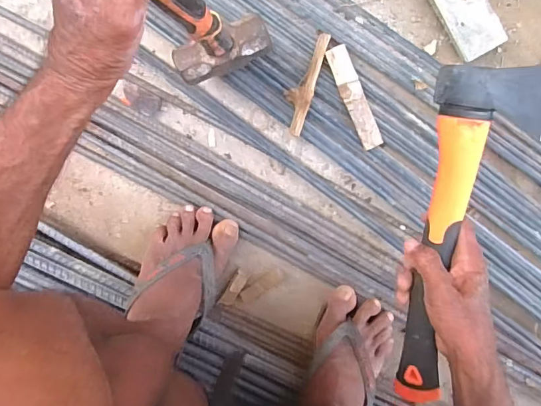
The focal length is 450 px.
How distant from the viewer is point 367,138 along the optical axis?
558mm

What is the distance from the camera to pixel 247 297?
0.636m

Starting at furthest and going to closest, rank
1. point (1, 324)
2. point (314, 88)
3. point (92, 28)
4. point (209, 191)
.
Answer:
point (209, 191) > point (314, 88) > point (92, 28) > point (1, 324)

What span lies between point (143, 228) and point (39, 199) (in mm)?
299

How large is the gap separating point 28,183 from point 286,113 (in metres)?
0.333

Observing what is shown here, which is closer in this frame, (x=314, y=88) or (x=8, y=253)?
(x=8, y=253)

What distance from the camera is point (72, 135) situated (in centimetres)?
33.1

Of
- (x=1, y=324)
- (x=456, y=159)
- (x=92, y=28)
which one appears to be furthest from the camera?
(x=456, y=159)

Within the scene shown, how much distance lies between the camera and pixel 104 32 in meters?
0.281

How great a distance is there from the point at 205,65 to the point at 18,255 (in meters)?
0.267

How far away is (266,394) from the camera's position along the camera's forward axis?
23.66 inches

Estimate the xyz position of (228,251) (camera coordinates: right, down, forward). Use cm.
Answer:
(-5.2, 6.0, 60.4)

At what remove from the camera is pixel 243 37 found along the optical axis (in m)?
0.486

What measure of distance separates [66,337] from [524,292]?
584 mm

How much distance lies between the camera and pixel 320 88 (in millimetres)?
565

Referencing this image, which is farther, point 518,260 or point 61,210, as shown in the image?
point 61,210

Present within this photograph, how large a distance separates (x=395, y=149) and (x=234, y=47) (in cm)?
24.8

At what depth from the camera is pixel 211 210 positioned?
0.598 meters

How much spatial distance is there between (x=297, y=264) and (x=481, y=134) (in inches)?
12.14

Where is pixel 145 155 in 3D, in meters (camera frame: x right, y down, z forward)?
(-0.160, -0.064, 0.596)

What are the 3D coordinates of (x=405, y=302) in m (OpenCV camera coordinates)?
(0.141, 0.100, 0.466)

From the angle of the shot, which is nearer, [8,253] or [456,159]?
[8,253]

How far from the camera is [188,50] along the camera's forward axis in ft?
1.628
